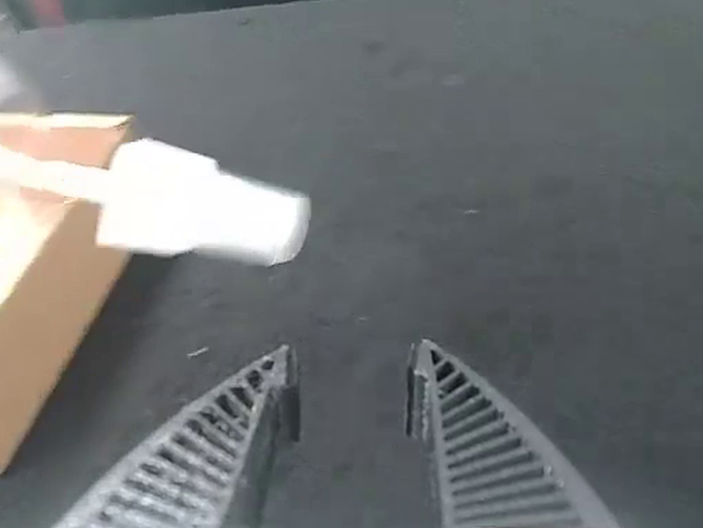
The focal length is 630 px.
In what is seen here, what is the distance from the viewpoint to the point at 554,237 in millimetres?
249

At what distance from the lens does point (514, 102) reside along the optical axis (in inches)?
11.74

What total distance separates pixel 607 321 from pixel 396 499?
0.318 ft

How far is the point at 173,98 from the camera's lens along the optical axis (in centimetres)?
35.2

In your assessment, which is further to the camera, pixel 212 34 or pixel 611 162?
pixel 212 34

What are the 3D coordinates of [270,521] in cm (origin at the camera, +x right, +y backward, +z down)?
(-2.6, -20.5, 8.4)

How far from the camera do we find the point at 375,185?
0.284m

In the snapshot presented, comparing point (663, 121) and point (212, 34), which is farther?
point (212, 34)

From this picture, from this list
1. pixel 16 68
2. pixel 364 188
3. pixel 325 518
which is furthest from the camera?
pixel 16 68

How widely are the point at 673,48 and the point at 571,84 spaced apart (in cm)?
5.0

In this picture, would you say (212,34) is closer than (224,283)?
No

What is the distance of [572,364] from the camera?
0.713 feet

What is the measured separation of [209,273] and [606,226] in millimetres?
164

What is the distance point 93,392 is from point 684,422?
212 millimetres

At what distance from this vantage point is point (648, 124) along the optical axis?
0.274 m

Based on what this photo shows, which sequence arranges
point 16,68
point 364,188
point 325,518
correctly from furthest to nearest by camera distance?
point 16,68 → point 364,188 → point 325,518

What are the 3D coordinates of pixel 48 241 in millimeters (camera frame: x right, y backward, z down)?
(-123, -254, -9)

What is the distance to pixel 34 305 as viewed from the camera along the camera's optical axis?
0.806ft

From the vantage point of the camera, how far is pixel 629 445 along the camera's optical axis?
0.651ft

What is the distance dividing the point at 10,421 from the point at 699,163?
0.940 feet

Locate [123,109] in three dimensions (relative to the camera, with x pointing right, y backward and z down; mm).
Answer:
(-130, -356, -88)

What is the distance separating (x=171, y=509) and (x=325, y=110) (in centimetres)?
26.0

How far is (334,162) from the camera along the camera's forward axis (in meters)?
0.298
